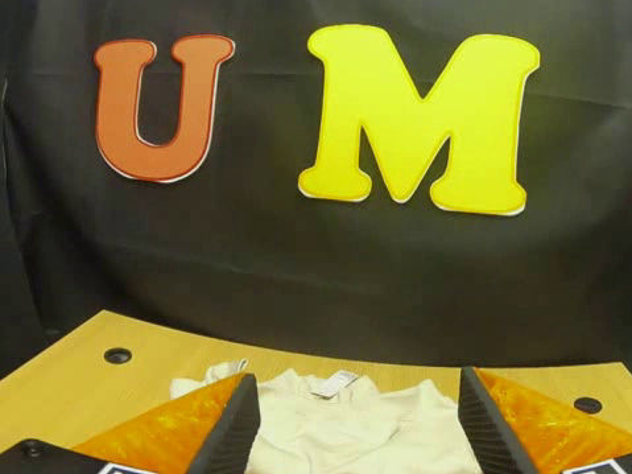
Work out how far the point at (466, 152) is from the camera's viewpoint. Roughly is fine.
63 cm
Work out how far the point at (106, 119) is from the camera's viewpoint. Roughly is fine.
76 cm
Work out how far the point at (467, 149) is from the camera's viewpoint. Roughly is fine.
62 cm
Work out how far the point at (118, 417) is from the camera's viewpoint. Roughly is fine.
55 cm
